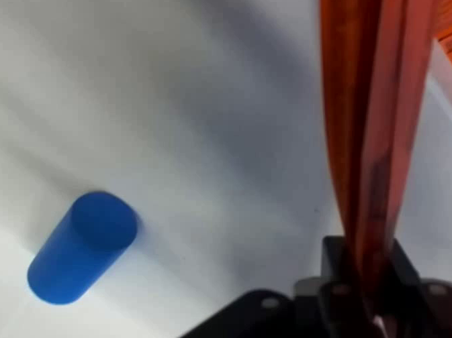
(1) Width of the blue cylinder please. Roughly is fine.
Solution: 0.03 meters.
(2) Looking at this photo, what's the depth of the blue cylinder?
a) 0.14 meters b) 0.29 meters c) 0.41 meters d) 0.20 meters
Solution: d
